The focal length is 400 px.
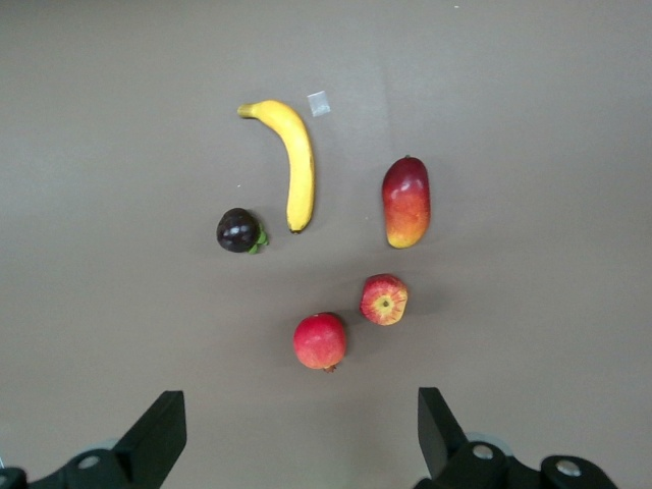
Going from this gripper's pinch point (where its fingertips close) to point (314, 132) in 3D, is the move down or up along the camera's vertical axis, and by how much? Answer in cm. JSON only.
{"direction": "up", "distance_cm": 22.4}

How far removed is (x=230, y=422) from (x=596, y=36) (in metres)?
0.769

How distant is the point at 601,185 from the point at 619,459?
430 millimetres

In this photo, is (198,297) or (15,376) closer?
(198,297)

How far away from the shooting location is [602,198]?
0.536 metres

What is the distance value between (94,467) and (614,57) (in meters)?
0.658

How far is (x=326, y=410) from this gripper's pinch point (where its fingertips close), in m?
0.512

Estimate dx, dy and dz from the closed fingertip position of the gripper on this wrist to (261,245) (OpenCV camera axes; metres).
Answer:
(-0.091, -0.068, 0.424)

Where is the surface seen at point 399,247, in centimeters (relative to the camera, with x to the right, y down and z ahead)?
(9.6, -0.3, 54.0)

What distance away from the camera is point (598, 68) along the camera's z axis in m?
0.505

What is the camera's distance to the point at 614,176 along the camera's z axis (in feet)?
1.736

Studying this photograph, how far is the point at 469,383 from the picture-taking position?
0.607 m

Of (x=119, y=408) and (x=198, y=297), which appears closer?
(x=198, y=297)

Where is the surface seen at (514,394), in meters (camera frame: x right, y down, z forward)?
(0.287, 0.225, 0.605)

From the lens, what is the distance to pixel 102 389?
0.661 metres

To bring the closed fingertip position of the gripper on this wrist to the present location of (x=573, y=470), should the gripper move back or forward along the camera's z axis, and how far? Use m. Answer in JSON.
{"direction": "back", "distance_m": 0.070}

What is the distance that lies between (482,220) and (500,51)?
0.222 metres

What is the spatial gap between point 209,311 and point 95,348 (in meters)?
0.212

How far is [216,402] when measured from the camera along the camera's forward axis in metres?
0.649

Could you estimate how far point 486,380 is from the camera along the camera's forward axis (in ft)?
1.981

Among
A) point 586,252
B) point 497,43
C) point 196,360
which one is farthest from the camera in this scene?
point 196,360

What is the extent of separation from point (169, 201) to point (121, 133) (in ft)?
0.384

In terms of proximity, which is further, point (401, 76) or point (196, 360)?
point (196, 360)

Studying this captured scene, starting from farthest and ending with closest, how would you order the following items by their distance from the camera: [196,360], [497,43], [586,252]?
[196,360], [586,252], [497,43]

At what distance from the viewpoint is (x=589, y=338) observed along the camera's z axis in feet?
1.894

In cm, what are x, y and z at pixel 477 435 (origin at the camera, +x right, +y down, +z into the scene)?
(23.5, 29.6, 62.2)

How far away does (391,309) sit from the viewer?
0.530 meters
